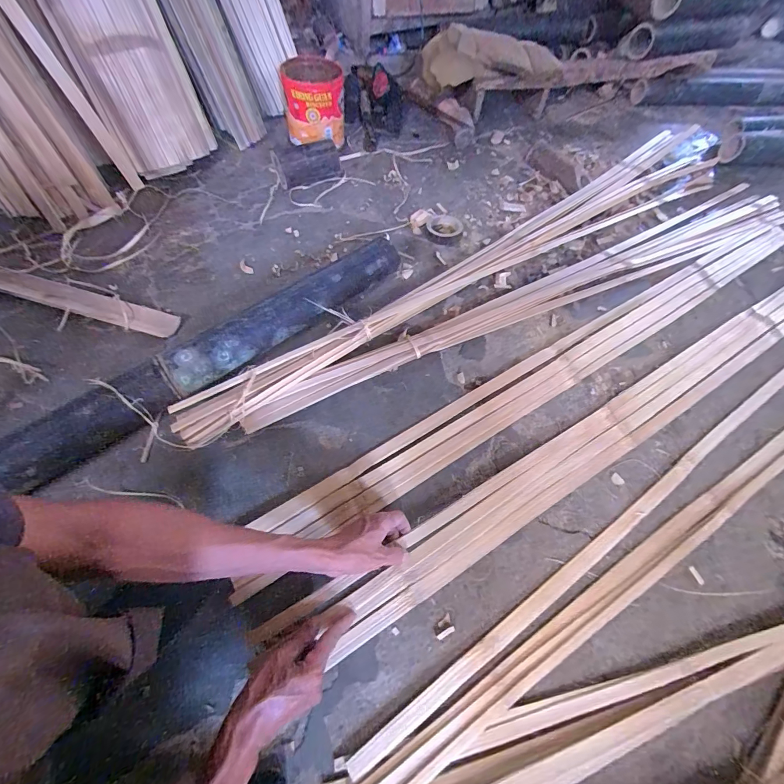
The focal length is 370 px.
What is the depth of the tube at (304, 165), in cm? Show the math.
Opposite edges: (280, 168), (339, 153)
True size ≈ 15.0 cm
Size in the image = √((339 - 280)² + (168 - 153)²) = 61 px
Depth = focal length · true size / size in the image = 370 · 15.0 / 61 = 91.0 cm
